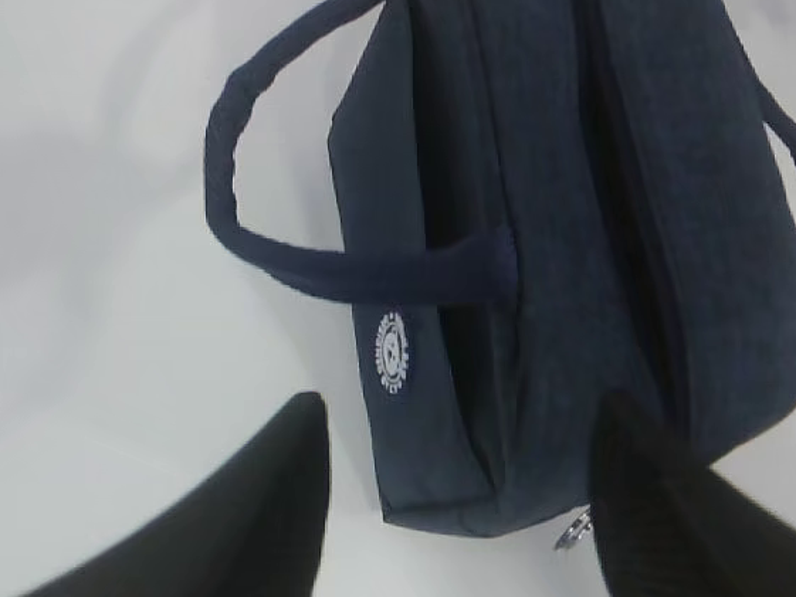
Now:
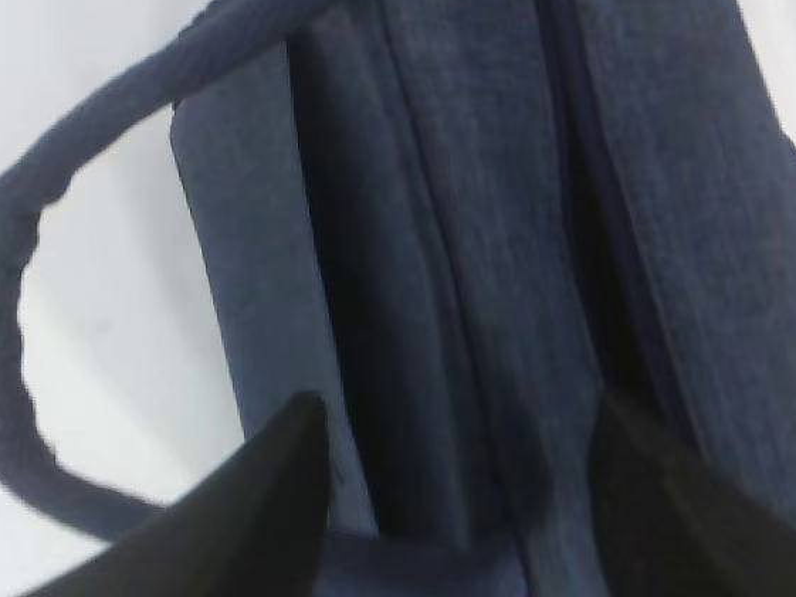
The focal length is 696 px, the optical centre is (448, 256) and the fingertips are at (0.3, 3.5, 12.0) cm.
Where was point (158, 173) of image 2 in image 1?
[317, 183]
